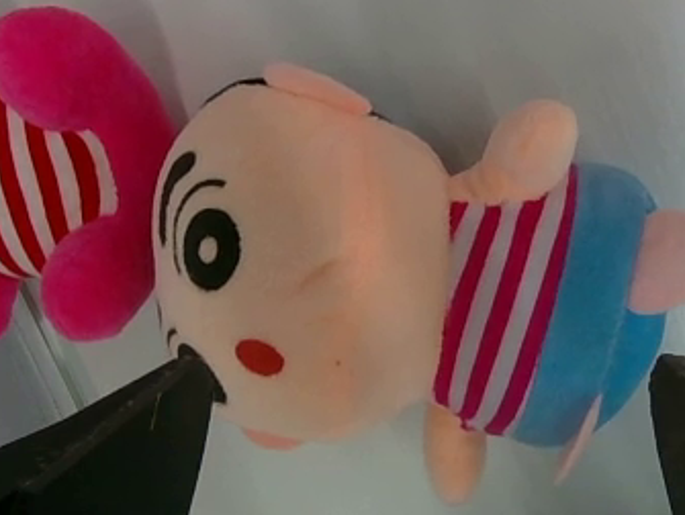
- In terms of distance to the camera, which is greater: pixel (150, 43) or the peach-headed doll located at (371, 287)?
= pixel (150, 43)
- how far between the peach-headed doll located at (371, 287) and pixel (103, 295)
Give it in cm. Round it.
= 11
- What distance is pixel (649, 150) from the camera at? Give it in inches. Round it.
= 11
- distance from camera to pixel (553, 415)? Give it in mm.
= 228
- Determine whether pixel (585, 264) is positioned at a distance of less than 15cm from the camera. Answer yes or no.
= No.
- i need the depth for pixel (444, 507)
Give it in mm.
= 322
